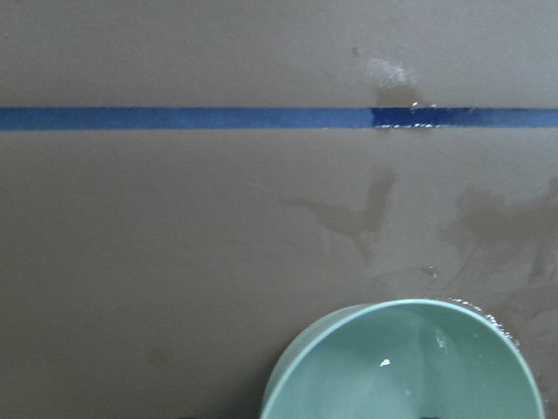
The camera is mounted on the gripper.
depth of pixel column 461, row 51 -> 20.5 cm
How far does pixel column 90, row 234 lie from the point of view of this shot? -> 17.0 cm
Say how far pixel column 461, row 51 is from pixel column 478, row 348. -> 14.7 cm
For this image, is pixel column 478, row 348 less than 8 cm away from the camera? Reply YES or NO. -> NO
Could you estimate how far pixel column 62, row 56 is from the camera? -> 16.9 cm
